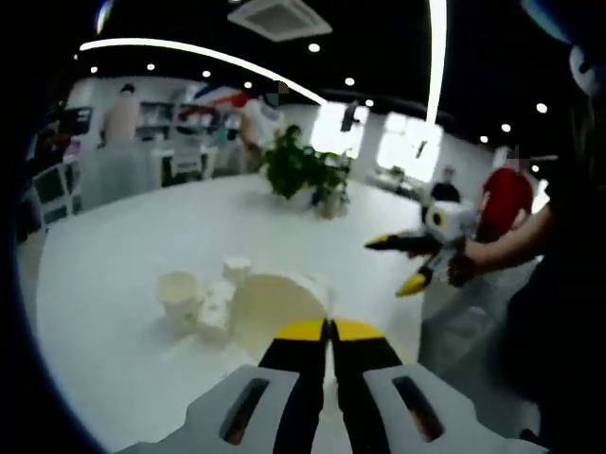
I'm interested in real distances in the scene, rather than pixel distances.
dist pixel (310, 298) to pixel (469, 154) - 5.56m
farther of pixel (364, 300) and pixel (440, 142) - pixel (440, 142)
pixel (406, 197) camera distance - 3.11m
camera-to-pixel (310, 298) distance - 0.11m
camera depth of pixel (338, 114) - 5.09m
